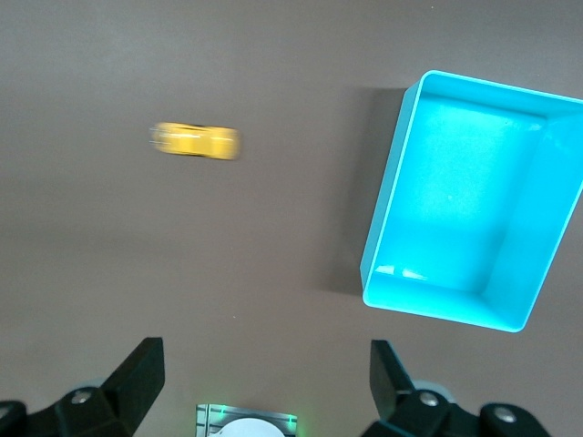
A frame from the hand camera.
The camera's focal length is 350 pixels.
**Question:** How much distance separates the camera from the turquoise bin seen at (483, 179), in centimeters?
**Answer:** 54.9

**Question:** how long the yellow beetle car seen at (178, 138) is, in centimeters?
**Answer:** 13.7

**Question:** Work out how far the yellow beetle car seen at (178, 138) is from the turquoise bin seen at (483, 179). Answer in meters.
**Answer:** 0.480

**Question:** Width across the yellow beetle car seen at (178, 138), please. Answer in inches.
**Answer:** 1.8

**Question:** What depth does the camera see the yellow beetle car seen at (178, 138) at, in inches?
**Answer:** 21.6

